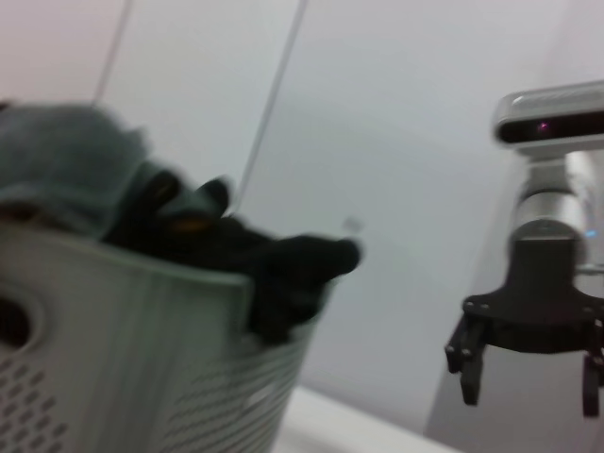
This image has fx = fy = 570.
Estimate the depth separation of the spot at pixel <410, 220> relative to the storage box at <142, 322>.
About 597 millimetres.
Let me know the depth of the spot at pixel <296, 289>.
About 499 millimetres.
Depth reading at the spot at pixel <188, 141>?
About 680 millimetres.
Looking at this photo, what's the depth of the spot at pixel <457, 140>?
About 887 millimetres.
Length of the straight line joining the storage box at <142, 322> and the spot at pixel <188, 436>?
About 95 millimetres.
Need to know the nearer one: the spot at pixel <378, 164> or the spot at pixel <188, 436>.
The spot at pixel <188, 436>.
